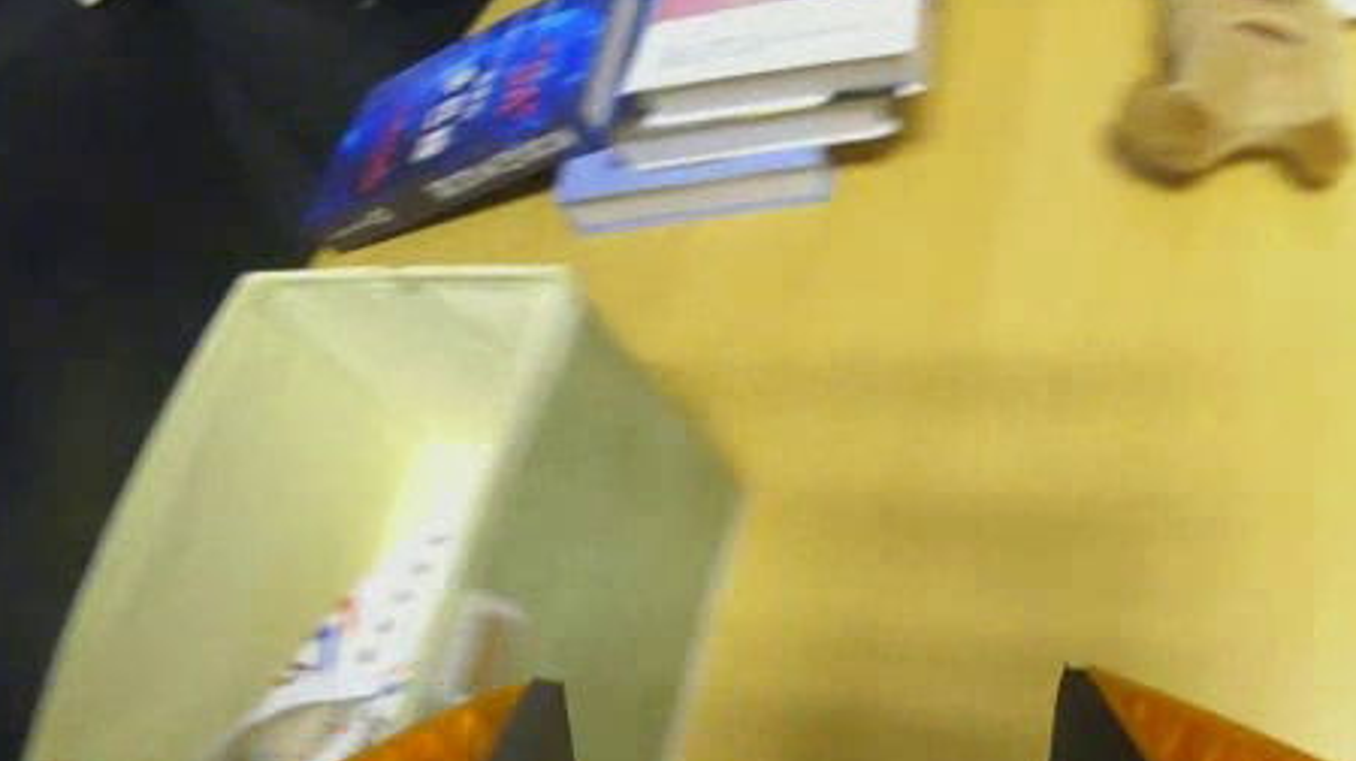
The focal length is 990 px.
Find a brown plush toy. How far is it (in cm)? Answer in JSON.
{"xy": [1245, 98], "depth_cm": 42.2}
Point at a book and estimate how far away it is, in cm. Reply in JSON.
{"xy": [614, 194], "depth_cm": 56.0}
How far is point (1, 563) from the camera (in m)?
0.706
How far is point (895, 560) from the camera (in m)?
0.399
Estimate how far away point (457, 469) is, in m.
0.486
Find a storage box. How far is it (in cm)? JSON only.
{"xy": [372, 369], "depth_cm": 44.6}
